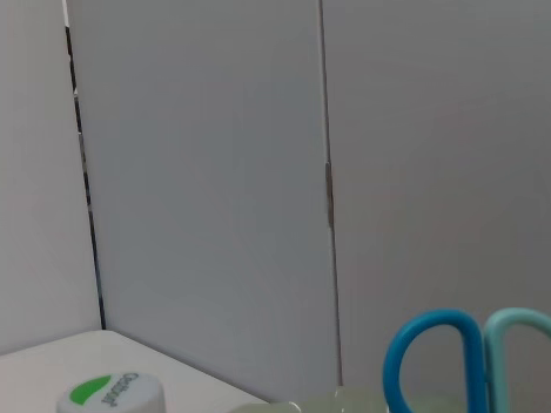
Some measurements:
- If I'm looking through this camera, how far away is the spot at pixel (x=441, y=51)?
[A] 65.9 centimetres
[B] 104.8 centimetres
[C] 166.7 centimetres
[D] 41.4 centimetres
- D
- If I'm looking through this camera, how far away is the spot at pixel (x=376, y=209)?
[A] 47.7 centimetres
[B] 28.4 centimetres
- A
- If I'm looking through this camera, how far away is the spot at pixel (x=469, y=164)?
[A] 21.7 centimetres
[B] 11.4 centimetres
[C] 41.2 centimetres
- C
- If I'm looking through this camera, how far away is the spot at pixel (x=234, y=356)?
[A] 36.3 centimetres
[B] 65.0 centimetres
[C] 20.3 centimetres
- B
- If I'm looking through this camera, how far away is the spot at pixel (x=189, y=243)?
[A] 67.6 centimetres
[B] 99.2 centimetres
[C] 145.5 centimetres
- A
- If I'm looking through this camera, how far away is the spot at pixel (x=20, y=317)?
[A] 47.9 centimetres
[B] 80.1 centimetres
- B
